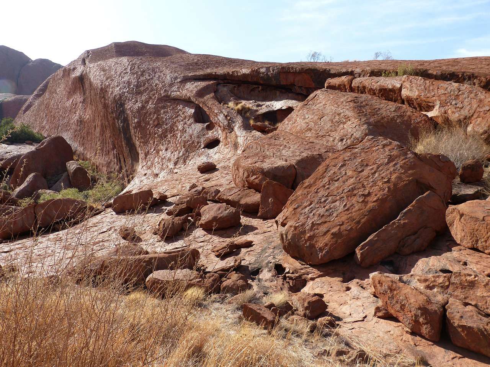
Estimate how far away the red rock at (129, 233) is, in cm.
575.8
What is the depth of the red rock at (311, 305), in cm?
341.0
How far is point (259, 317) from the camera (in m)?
3.24
